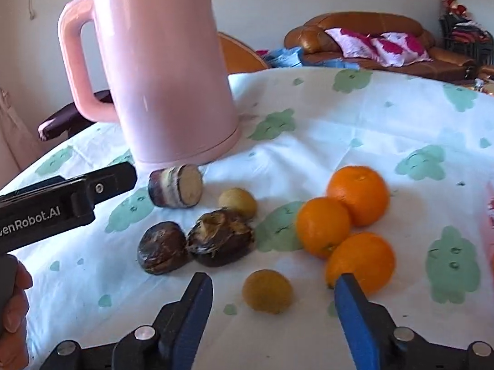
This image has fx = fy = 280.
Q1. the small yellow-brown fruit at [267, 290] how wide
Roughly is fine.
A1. 3 cm

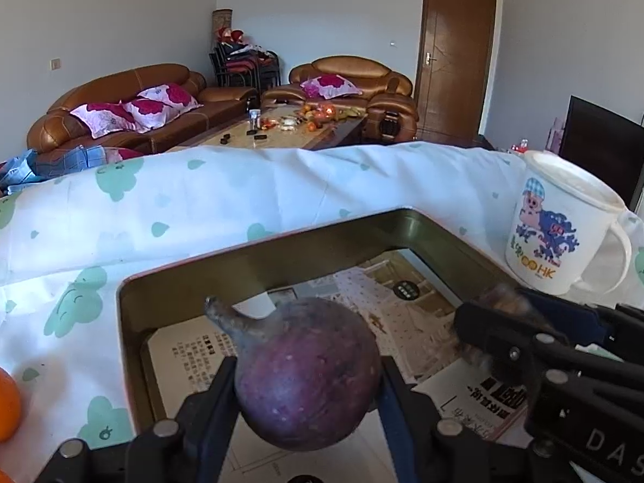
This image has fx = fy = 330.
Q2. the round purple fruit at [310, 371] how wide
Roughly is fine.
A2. 4 cm

